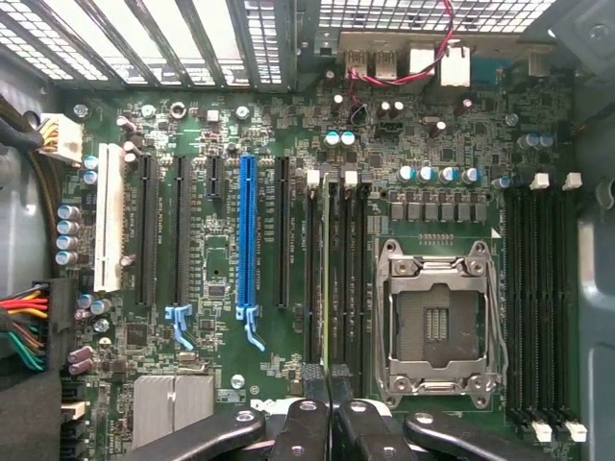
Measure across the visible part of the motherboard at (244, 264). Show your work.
Physical size ≈ 31.8 cm
Endpoints: (62, 265), (575, 263)
Size in the image = √((575 - 62)² + (265 - 263)²) = 513 px
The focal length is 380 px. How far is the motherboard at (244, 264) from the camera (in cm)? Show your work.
Distance from the camera = focal length · physical size / size in the image = 380 · 31.8 / 513 = 23.6 cm
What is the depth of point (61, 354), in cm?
21.2
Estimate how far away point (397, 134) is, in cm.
23.5
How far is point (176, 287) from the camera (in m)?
0.22
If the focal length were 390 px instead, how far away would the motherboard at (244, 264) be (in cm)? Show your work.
Distance from the camera = focal length · physical size / size in the image = 390 · 31.8 / 513 = 24.2 cm
